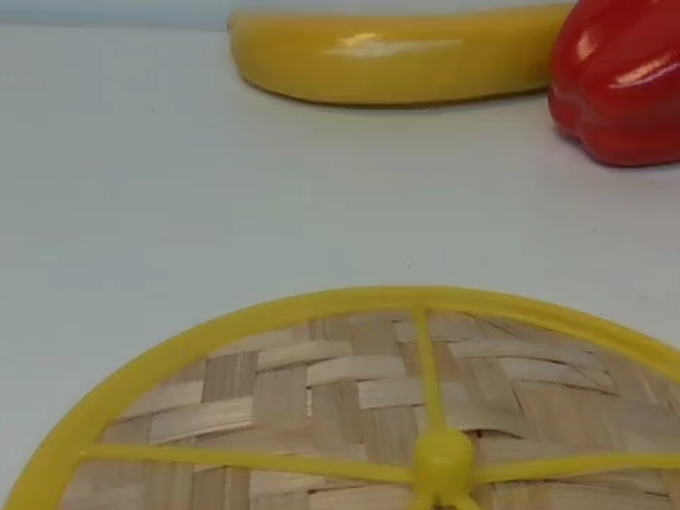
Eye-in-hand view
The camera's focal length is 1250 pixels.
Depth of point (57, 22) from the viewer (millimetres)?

Depth: 575 mm.

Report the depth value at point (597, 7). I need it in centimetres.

The depth is 46.3 cm.

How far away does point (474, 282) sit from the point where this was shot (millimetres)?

It's 414 mm away.

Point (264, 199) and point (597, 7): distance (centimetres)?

Best guess: 13.9 cm.

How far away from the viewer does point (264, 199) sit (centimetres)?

Maybe 45.4 cm.

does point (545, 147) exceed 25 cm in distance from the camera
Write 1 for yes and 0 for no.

1

